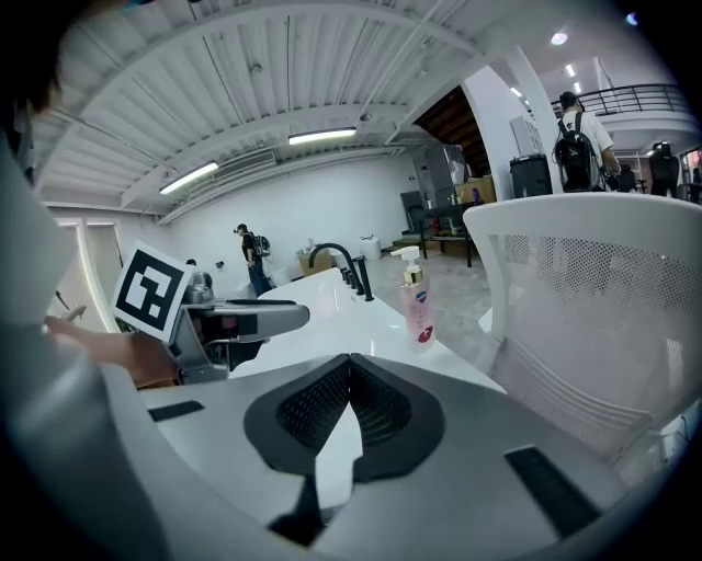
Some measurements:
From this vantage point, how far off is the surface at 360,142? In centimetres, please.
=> 340.7 centimetres.
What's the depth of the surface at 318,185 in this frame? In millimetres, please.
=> 3574 millimetres.
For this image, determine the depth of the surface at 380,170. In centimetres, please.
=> 389.2 centimetres.
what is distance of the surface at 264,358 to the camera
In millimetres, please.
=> 572 millimetres.
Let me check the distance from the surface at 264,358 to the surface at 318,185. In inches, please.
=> 153.9 inches.
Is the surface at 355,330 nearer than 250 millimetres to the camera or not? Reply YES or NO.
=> NO.
